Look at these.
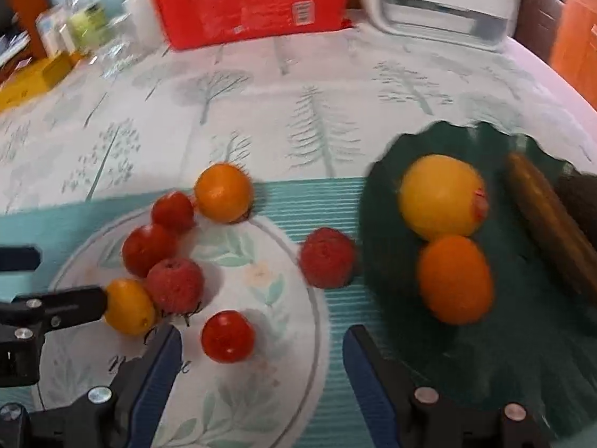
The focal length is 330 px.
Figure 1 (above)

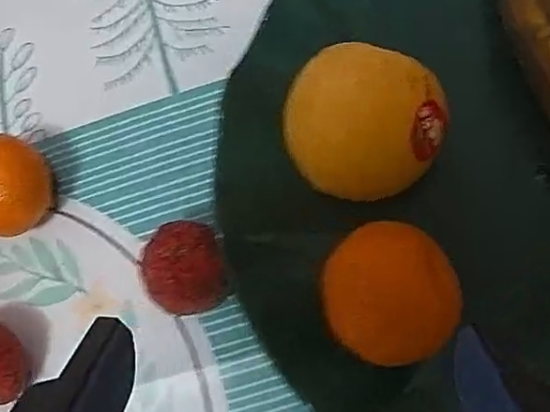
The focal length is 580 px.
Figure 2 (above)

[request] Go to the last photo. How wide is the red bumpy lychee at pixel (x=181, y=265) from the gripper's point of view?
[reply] The red bumpy lychee at pixel (x=181, y=265): about 2.9 centimetres.
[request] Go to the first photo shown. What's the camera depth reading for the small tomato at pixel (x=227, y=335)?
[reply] Roughly 15.5 centimetres.
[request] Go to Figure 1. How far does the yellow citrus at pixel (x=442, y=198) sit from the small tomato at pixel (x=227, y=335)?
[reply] About 13.5 centimetres.
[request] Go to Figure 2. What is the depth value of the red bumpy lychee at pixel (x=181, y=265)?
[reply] Roughly 18.9 centimetres from the viewpoint.
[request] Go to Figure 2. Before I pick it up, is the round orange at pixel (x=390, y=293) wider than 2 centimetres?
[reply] Yes.
